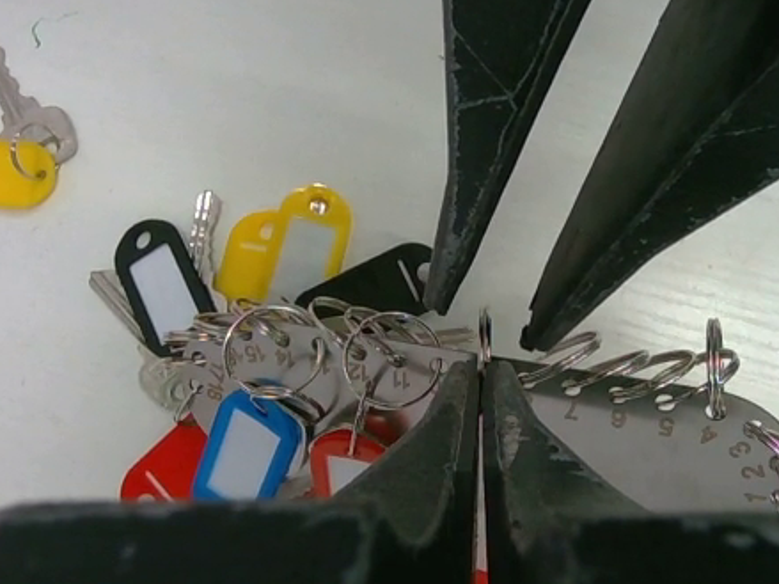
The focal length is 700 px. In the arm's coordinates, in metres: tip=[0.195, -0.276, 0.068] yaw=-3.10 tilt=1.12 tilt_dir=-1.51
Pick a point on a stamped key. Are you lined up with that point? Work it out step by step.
Stamped key: at (38, 123)
Spot straight below the gripper: (490, 393)
Error right in the image ≈ -0.145 m
Error up in the image ≈ 0.086 m
Image right, in the arm's axes = (cos(yaw), sin(yaw)) = (cos(-3.10), sin(-3.10)) = (-0.999, -0.042)
Image up, in the arm's axes = (-sin(yaw), cos(yaw)) = (0.042, -0.999)
Move = error right · image right + error up · image up = -0.145 · (-0.999, -0.042) + 0.086 · (0.042, -0.999) = (0.148, -0.080) m
Target = tip + move = (0.195, -0.276) + (0.148, -0.080) = (0.343, -0.356) m
Distance to move = √(0.148² + (-0.080)²) = 0.168 m
Lined up (within 0.02 m)? 0.168 ≥ 0.02, so no
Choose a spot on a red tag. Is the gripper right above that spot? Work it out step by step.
Red tag: at (158, 478)
Spot straight below the gripper: (490, 393)
Error right in the image ≈ -0.093 m
Error up in the image ≈ -0.024 m
Image right, in the arm's axes = (cos(yaw), sin(yaw)) = (cos(-3.10), sin(-3.10)) = (-0.999, -0.042)
Image up, in the arm's axes = (-sin(yaw), cos(yaw)) = (0.042, -0.999)
Move = error right · image right + error up · image up = -0.093 · (-0.999, -0.042) + (-0.024) · (0.042, -0.999) = (0.092, 0.028) m
Target = tip + move = (0.195, -0.276) + (0.092, 0.028) = (0.287, -0.248) m
Distance to move = √(0.092² + 0.028²) = 0.096 m
Lined up (within 0.02 m)? 0.096 ≥ 0.02, so no
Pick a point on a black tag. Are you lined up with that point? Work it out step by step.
Black tag: at (167, 293)
Spot straight below the gripper: (490, 393)
Error right in the image ≈ -0.097 m
Error up in the image ≈ 0.030 m
Image right, in the arm's axes = (cos(yaw), sin(yaw)) = (cos(-3.10), sin(-3.10)) = (-0.999, -0.042)
Image up, in the arm's axes = (-sin(yaw), cos(yaw)) = (0.042, -0.999)
Move = error right · image right + error up · image up = -0.097 · (-0.999, -0.042) + 0.030 · (0.042, -0.999) = (0.098, -0.026) m
Target = tip + move = (0.195, -0.276) + (0.098, -0.026) = (0.293, -0.302) m
Distance to move = √(0.098² + (-0.026)²) = 0.101 m
Lined up (within 0.02 m)? 0.101 ≥ 0.02, so no
